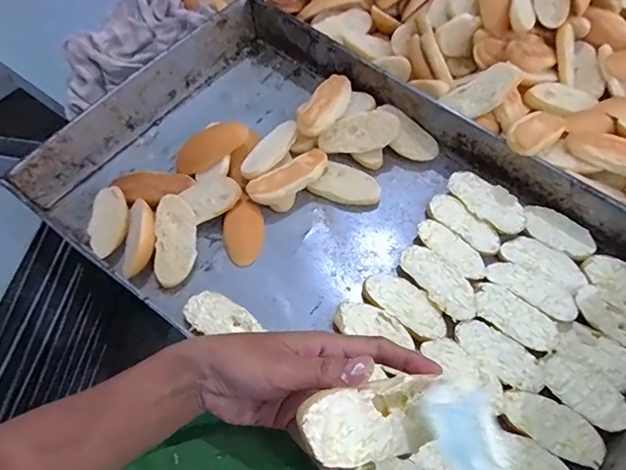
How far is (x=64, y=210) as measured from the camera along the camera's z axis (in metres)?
0.553

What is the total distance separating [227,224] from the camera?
1.684 feet

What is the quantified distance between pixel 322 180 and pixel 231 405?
0.989ft

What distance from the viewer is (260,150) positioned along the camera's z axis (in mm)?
539

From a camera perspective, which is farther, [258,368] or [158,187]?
[158,187]

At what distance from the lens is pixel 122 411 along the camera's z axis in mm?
293

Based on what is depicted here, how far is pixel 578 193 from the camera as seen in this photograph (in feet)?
1.517

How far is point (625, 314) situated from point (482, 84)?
0.283m

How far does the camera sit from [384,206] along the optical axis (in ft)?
1.732

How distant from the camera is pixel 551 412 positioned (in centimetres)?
38.7

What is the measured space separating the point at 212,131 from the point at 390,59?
0.770 ft

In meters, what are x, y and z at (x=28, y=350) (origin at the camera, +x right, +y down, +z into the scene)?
(-0.419, 0.173, 0.703)

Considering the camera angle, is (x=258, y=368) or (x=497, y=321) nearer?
(x=258, y=368)

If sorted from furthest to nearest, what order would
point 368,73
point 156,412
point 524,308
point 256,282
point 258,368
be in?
point 368,73
point 256,282
point 524,308
point 156,412
point 258,368

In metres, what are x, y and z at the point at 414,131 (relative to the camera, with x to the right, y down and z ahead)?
(0.118, -0.118, 0.547)

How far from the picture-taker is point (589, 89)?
0.574 meters

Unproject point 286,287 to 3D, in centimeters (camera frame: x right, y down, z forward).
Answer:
(-2.7, 5.6, 48.8)

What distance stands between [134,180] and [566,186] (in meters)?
0.464

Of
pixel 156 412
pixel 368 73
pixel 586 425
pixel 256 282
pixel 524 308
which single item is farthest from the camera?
pixel 368 73

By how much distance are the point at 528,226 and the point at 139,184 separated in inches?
16.89

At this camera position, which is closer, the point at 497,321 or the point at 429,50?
the point at 497,321

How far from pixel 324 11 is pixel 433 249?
1.184 ft

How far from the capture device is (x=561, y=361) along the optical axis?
0.410m
